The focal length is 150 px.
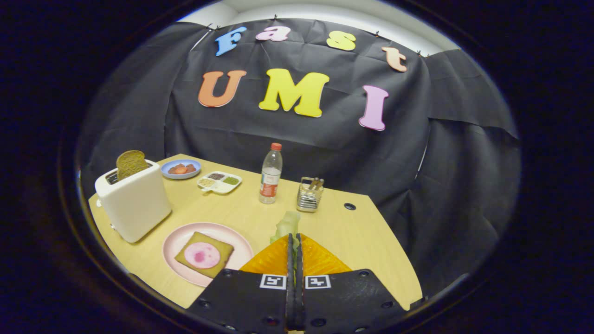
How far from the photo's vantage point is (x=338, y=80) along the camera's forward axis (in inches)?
26.97

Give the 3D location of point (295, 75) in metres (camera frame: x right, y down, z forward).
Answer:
(-0.034, -0.615, 0.684)

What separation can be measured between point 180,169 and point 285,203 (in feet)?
1.66

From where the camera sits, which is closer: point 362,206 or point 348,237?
point 348,237

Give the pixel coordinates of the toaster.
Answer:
[133, 204]

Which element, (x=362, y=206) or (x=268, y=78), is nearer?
(x=362, y=206)

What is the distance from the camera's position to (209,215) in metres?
0.36

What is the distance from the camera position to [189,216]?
322mm

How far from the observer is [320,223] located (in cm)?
46.1

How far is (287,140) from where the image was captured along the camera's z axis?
0.80 meters

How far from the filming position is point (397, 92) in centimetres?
66.1

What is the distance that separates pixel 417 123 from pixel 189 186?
4.148ft

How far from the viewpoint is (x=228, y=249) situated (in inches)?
9.92

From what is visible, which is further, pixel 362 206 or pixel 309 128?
pixel 309 128

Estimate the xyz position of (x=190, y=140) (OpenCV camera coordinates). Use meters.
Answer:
(-0.731, -0.221, 0.772)

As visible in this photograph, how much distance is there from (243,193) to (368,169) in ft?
2.31

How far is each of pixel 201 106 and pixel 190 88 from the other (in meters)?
0.23

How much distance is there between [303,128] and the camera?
30.79 inches
